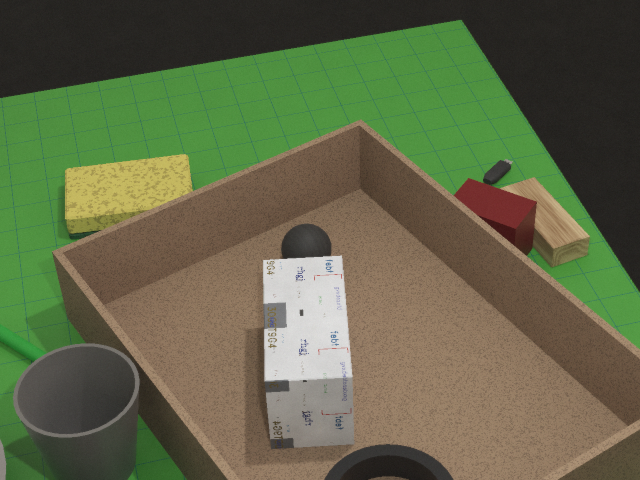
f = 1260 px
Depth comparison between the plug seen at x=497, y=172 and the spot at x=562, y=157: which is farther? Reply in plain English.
The spot at x=562, y=157 lies farther out.
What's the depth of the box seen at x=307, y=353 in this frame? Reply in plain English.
35.6 inches from the camera.
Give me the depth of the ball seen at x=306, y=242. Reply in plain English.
I'd estimate 41.3 inches.
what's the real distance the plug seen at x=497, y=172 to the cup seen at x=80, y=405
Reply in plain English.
About 17.7 inches.
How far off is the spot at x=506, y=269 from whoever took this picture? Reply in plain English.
Its depth is about 39.3 inches.
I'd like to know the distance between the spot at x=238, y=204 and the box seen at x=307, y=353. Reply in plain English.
It comes to 8.6 inches.
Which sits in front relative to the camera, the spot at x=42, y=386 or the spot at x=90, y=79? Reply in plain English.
The spot at x=42, y=386 is closer to the camera.
